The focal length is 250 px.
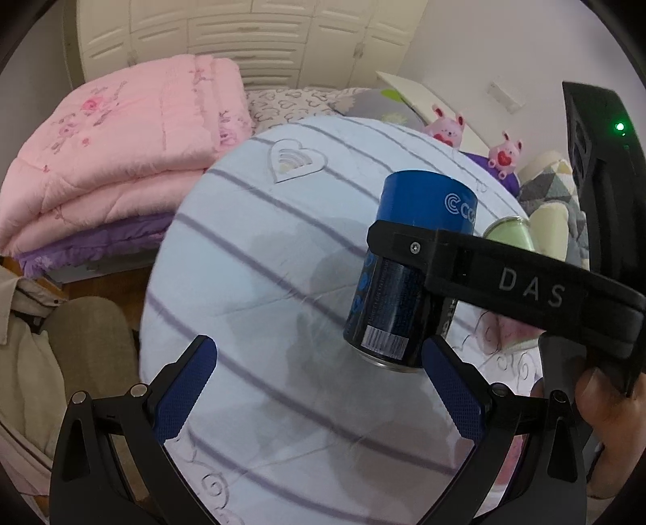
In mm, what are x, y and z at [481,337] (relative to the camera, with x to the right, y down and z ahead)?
(156, 69, 193)

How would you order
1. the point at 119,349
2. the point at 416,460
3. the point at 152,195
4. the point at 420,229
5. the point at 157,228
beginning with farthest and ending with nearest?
the point at 157,228 > the point at 152,195 > the point at 119,349 > the point at 416,460 > the point at 420,229

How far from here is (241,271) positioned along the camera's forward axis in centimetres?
17.7

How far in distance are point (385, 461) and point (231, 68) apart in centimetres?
135.8

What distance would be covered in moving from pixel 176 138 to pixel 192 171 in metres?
0.100

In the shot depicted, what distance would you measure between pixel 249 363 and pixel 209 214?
0.410 ft

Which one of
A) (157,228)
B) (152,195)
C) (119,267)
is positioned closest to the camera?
(152,195)

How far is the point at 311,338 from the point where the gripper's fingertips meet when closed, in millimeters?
38

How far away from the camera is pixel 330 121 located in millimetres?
292

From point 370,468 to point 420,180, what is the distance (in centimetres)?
18.5

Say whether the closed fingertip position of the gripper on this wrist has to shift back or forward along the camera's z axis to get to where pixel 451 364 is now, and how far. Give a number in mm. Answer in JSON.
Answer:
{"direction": "back", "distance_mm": 51}

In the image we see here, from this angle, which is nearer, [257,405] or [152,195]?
[257,405]

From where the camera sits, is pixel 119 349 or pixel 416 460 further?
pixel 119 349

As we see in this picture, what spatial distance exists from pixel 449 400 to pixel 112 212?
729 millimetres

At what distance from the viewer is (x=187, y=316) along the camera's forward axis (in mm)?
153

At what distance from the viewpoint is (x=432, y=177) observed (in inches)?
4.51

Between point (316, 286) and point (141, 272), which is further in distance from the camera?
point (141, 272)

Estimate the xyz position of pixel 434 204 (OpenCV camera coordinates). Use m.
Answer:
(0.059, -0.030, 0.114)

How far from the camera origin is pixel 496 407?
2.09 inches

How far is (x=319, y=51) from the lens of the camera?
126.2 cm

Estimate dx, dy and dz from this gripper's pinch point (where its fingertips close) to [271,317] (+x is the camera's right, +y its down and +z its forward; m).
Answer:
(-0.031, 0.001, 0.035)

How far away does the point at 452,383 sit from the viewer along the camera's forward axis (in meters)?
0.075

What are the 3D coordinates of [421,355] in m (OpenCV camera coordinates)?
(0.052, 0.045, 0.111)

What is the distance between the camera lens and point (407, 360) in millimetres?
111

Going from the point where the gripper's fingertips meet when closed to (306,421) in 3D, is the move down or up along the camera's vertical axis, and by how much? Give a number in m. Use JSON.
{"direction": "down", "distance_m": 0.066}

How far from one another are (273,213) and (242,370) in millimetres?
127

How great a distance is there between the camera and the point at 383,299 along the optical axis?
4.68 inches
